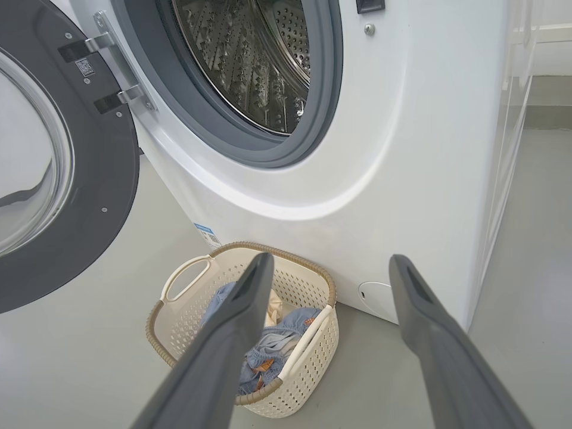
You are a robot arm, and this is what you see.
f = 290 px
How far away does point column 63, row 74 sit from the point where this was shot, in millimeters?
404mm
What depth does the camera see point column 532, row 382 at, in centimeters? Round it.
34cm
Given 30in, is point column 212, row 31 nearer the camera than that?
yes
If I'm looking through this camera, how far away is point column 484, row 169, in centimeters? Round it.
21cm
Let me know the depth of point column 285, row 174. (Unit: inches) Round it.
16in
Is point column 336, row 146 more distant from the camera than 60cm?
no
